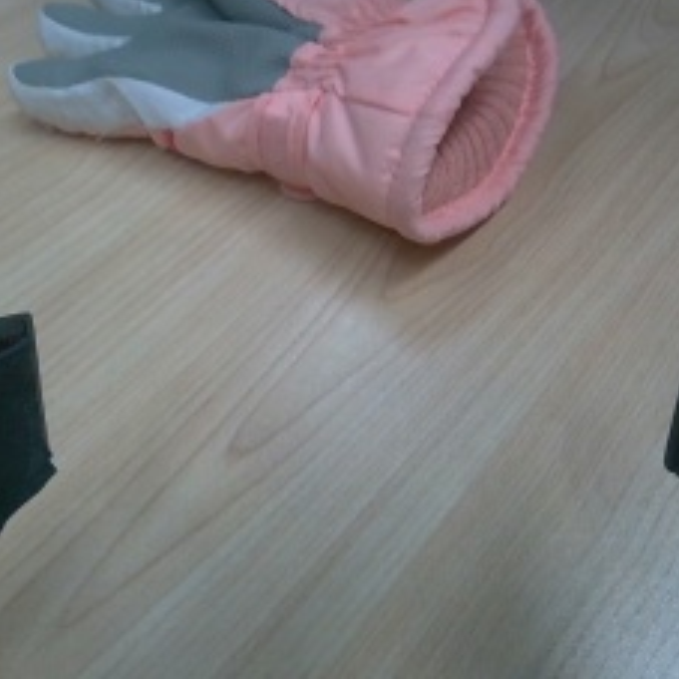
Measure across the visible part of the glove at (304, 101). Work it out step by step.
Actual span ≈ 19.3 cm
Edge pixels: (16, 101), (548, 101)
Apparent span = 548 − 16 = 532 px
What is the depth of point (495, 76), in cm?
19.3
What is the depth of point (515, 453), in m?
0.146
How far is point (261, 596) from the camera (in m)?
0.133
